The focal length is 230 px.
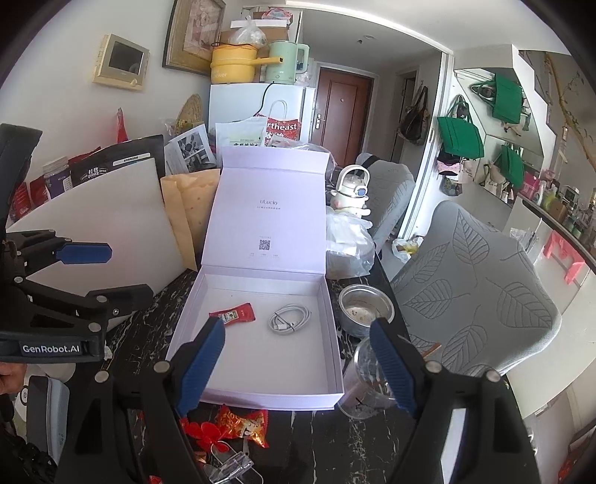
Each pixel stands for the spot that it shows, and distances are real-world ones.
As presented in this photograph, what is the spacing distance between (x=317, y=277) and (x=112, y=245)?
36.8 cm

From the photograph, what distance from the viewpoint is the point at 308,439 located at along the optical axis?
22.6 centimetres

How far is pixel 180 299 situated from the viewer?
391mm

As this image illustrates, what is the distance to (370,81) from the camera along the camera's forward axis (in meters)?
2.898

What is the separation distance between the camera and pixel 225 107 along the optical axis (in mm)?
900

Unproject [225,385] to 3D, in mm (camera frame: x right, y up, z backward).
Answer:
(-100, -179, -275)

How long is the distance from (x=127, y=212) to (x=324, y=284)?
37.1cm

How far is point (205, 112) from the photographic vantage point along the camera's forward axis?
0.946 meters

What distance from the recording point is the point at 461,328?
37.9 centimetres

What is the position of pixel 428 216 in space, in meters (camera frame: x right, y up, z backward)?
(1.303, 0.403, -1.957)

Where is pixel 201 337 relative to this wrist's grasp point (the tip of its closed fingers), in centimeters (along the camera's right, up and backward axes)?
(-4.4, 0.1, 3.7)

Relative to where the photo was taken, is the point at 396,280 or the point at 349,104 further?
the point at 349,104

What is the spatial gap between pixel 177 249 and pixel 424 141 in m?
2.118

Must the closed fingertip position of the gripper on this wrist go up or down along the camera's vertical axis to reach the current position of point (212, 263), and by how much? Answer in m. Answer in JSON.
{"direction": "up", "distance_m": 0.027}

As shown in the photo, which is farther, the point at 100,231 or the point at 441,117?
the point at 441,117

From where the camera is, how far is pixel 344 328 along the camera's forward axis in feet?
1.205

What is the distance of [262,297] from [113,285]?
0.279 meters

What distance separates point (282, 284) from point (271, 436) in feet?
0.867

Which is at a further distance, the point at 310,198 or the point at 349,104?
the point at 349,104

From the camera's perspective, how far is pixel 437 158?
60.79 inches

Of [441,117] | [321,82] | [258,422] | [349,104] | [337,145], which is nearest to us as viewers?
[258,422]

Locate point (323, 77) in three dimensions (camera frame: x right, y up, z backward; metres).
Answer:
(0.448, 3.017, -2.930)

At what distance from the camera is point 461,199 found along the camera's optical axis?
1.776 meters

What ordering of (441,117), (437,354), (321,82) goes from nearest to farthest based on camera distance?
(437,354), (441,117), (321,82)

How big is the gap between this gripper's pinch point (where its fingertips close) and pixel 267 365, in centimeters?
22.4

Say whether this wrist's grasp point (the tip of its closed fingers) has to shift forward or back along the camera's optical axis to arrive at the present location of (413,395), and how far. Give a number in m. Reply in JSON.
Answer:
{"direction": "back", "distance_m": 0.068}

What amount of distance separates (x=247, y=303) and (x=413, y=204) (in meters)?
2.009
